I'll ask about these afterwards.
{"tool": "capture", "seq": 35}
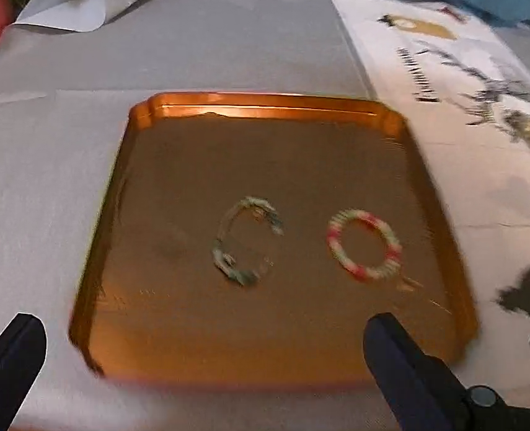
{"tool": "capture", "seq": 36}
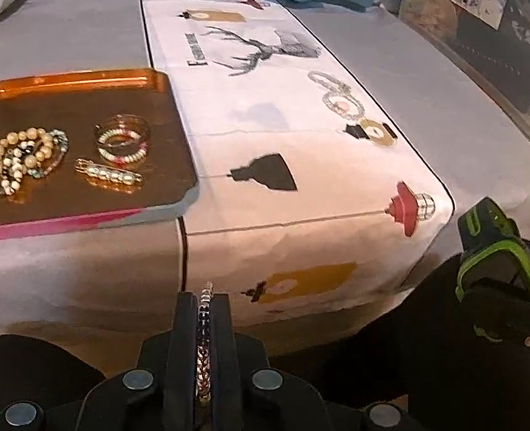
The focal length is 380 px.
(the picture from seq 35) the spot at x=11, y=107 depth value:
0.344 metres
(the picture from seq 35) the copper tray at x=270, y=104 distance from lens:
0.339 metres
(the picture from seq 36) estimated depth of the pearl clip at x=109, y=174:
0.333 metres
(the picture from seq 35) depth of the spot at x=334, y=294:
0.236 metres
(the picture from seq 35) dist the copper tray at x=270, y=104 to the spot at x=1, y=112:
0.295 metres
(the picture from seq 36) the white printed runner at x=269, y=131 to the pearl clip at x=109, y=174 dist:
0.190 metres
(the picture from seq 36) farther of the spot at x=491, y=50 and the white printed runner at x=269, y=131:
the spot at x=491, y=50
